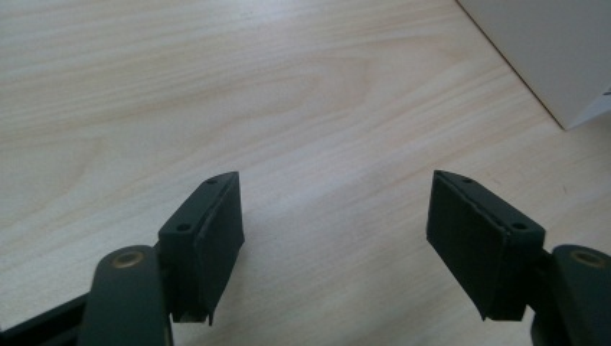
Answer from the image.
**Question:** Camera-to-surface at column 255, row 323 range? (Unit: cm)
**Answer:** It's about 11.2 centimetres away.

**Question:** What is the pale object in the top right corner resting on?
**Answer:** A light wood-grain surface

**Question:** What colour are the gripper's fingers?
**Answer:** The gripper's fingers are black.

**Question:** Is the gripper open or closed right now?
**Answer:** The gripper is open, with its two fingers apart.

